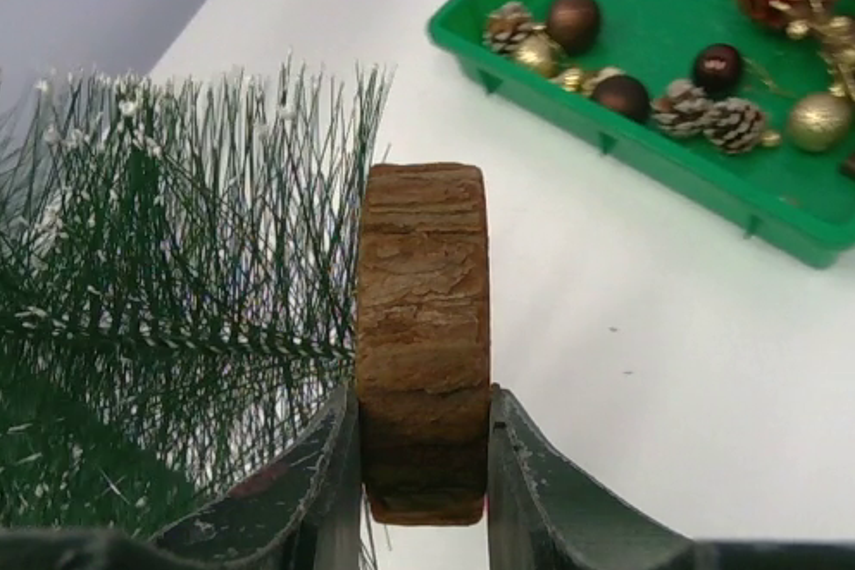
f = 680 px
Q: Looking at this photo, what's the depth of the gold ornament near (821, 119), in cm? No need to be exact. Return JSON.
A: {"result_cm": 44}
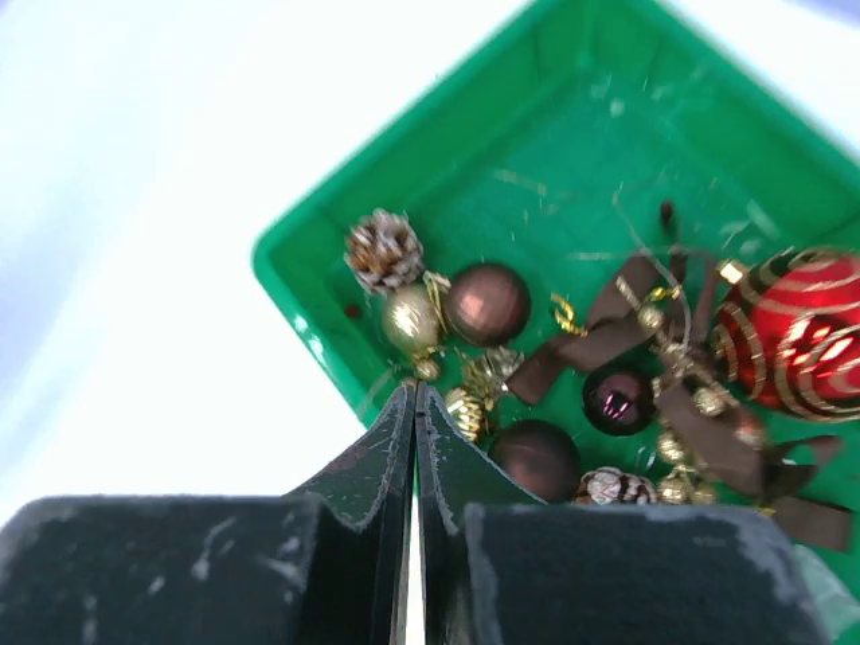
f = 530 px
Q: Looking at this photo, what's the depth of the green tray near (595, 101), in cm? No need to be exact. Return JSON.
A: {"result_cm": 31}
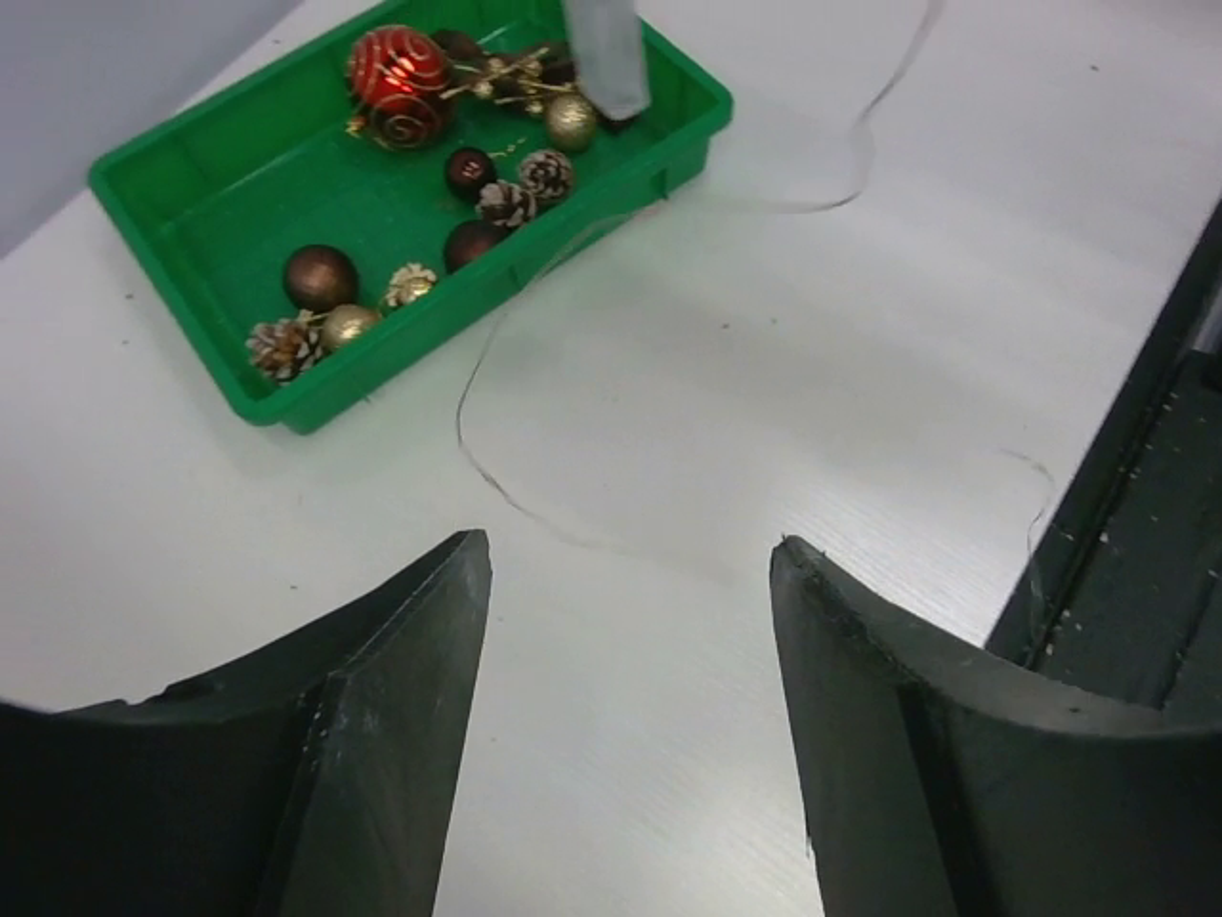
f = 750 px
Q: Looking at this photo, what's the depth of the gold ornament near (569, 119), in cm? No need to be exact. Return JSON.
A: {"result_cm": 53}
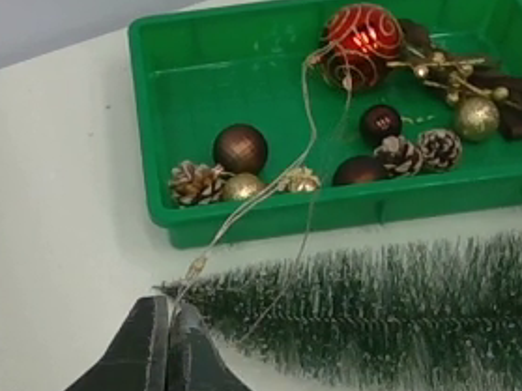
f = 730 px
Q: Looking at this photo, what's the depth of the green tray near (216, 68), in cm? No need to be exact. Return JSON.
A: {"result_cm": 73}
